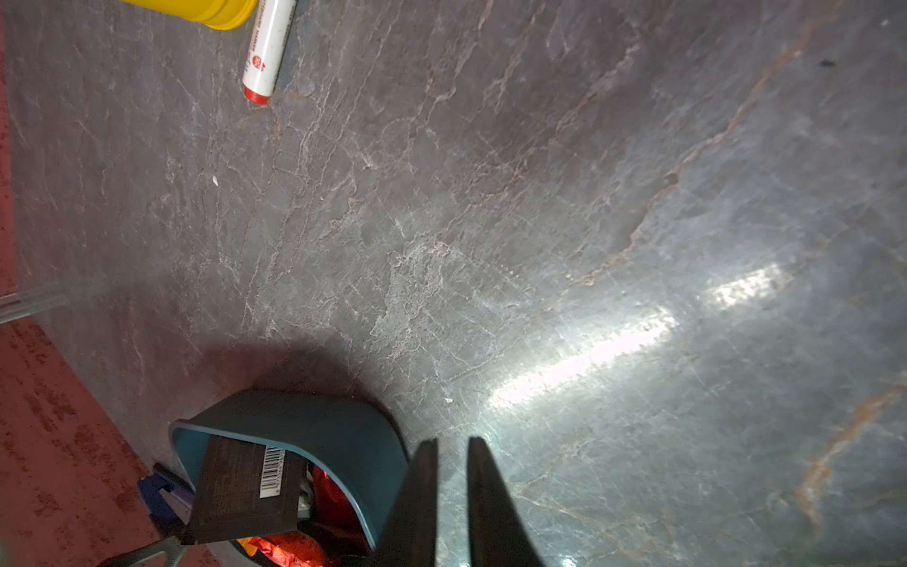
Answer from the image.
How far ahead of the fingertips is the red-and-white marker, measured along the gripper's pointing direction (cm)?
~16 cm.
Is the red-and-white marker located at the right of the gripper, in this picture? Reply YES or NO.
NO.
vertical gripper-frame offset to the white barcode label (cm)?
Down by 17 cm.
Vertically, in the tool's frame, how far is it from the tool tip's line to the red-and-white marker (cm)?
Up by 11 cm.
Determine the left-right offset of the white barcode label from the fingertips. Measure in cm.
Left by 15 cm.
